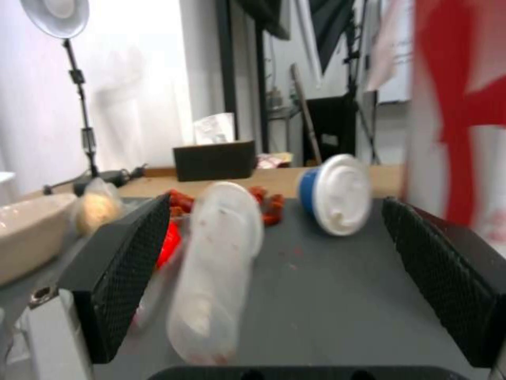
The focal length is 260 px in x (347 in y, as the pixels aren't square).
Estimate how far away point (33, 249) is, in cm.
36.8
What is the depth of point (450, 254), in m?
0.082
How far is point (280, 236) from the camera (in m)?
0.408
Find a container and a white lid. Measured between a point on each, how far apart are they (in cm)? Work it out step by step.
Container: pixel (227, 226), depth ≈ 26.6 cm
White lid: pixel (341, 191), depth ≈ 36.9 cm
Offset in the image plane ≈ 15.6 cm
Depth offset = 36.9 - 26.6 = 10.3 cm
Total distance = √(offset in the image plane² + depth offset²) = √(15.6² + 10.3²) = 18.7 cm
